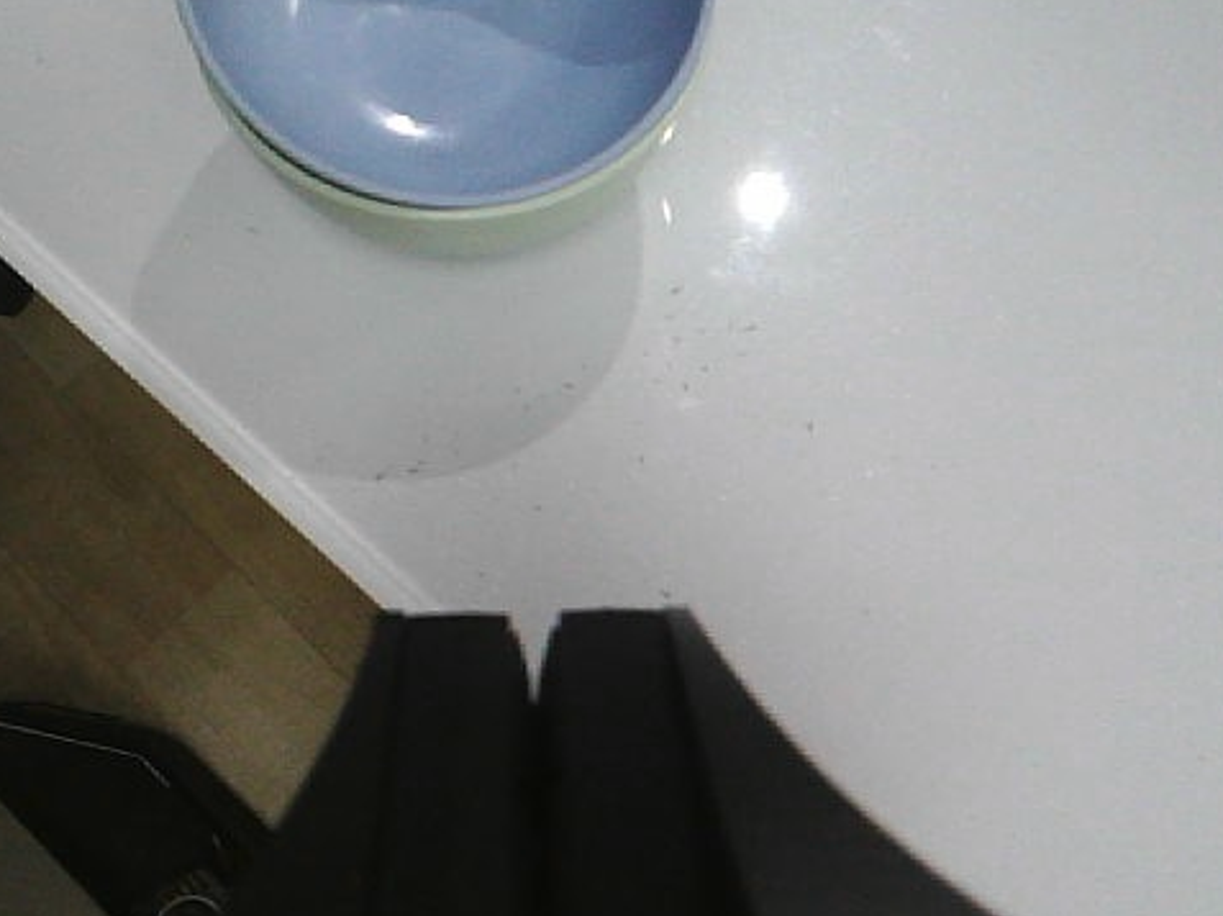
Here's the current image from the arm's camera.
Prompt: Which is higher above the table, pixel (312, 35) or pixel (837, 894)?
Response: Pixel (837, 894)

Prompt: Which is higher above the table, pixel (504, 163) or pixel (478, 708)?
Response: Pixel (478, 708)

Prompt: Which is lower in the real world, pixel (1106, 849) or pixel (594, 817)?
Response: Pixel (1106, 849)

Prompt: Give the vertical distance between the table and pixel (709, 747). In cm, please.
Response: 22.4cm

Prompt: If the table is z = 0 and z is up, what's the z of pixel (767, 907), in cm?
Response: 23.7cm

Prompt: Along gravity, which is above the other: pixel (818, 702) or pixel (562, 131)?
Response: Pixel (562, 131)

